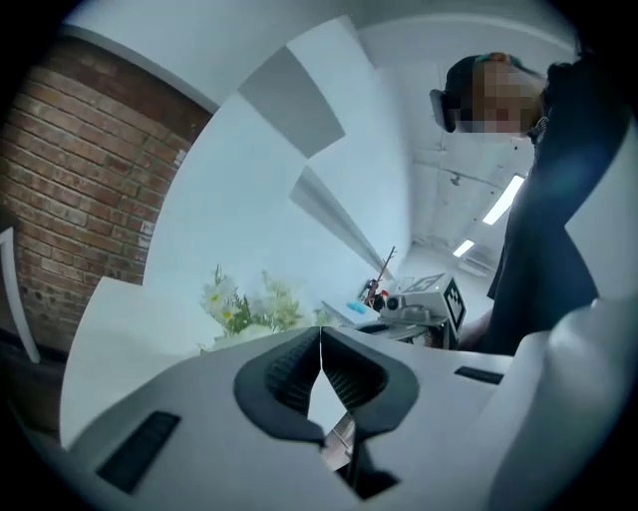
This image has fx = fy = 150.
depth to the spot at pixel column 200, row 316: 42.2 cm
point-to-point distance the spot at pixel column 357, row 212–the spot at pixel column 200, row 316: 117.2 cm
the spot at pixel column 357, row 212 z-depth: 115.9 cm
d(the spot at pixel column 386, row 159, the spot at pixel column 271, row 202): 128.2 cm
